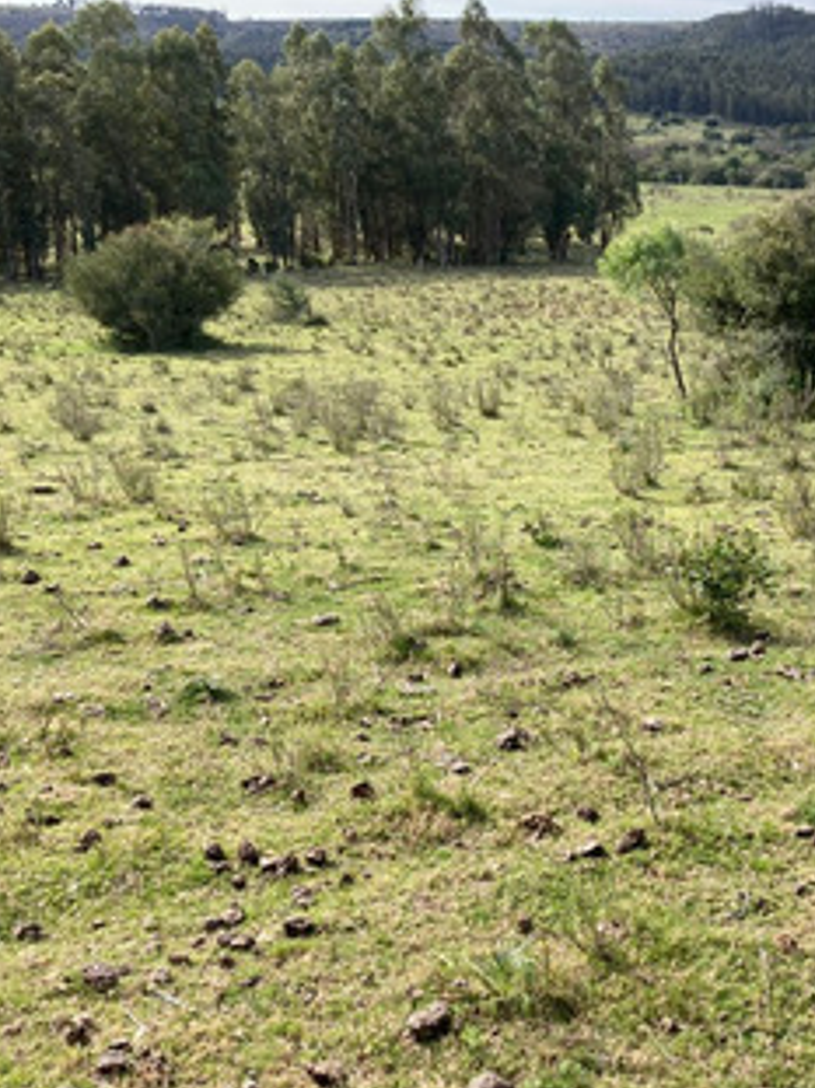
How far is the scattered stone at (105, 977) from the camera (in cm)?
399.2
